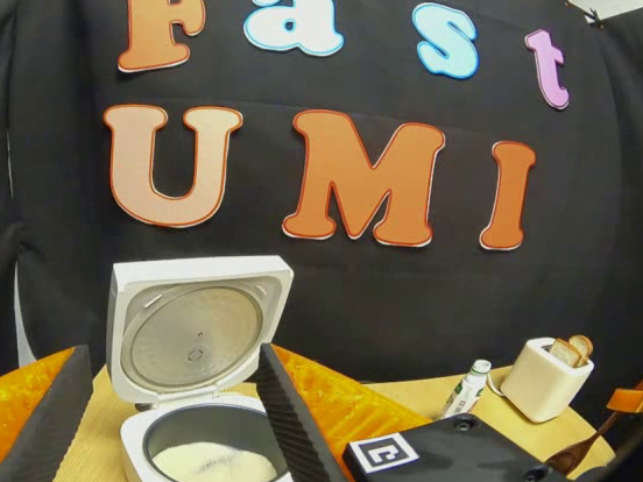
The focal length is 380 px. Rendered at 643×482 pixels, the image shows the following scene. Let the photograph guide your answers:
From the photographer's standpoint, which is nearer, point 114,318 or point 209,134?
point 114,318

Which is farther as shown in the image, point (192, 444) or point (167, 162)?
point (167, 162)

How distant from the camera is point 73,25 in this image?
2.019ft

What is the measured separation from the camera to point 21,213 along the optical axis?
0.679 m

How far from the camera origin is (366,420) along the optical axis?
0.328 feet

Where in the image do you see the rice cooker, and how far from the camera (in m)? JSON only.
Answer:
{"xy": [212, 465], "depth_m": 0.472}

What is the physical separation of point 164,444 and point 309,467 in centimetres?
50.8

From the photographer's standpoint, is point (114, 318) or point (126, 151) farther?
point (126, 151)

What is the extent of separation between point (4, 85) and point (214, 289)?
798mm

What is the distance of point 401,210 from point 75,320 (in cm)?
84.2

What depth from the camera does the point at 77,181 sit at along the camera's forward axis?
705 millimetres

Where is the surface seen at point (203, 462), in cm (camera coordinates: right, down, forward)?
(-13.7, 39.9, 47.0)

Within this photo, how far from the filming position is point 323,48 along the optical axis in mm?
721

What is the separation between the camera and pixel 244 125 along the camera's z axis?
28.70 inches

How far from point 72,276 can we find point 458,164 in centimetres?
95.8

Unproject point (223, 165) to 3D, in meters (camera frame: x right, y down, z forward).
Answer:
(-0.202, -0.178, 0.743)

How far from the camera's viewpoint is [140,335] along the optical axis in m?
0.385

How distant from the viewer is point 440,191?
2.632 feet
